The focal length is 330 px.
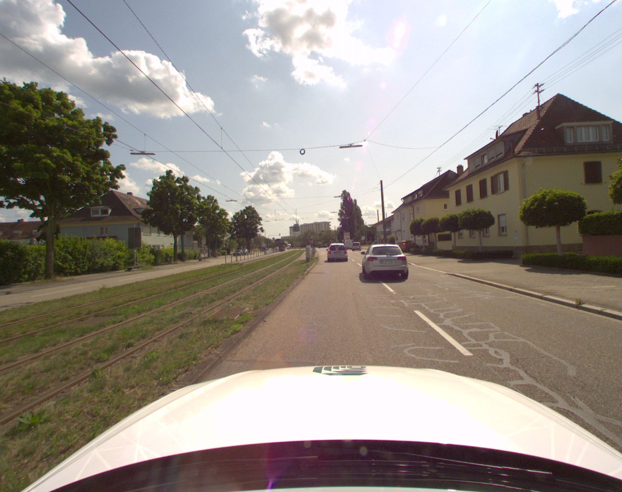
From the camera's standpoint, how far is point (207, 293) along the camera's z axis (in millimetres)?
12012

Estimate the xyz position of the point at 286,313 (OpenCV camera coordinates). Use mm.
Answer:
(-523, 1492, 7394)

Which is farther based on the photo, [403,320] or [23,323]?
[23,323]

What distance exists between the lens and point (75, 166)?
2043 cm

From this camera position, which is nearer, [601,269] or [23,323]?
[23,323]

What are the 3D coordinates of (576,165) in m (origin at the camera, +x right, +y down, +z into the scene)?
(17.84, -5.33, 20.42)

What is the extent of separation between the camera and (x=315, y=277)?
14903mm

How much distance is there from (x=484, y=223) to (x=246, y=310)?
19.1 metres

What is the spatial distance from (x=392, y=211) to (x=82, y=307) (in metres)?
53.1

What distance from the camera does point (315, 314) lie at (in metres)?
7.17

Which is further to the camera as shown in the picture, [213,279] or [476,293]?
[213,279]

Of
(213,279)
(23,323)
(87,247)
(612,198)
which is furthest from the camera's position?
(87,247)

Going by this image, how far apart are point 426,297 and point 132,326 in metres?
7.12

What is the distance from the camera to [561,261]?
12488mm

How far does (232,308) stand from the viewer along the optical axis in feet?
27.6

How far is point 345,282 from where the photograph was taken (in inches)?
500

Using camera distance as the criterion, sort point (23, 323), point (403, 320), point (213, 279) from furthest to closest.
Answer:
point (213, 279) > point (23, 323) > point (403, 320)

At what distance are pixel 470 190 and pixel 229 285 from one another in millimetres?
23148

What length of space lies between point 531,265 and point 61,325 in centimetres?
1734

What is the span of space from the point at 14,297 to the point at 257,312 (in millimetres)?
15264

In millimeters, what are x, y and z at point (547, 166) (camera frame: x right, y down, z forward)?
(15797, -5255, 20492)

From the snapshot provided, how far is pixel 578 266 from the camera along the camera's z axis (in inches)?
460

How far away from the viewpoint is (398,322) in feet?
20.4
